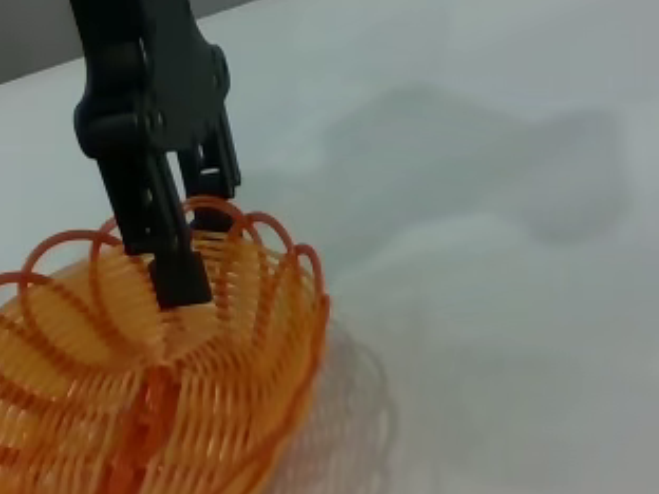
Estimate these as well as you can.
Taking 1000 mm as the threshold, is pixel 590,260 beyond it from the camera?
No
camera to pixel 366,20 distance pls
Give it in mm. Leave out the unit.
731
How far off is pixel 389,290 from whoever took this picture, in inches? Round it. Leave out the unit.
20
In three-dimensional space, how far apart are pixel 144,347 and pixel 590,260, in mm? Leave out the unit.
175
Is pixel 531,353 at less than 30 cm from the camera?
No
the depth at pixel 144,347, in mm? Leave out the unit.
476
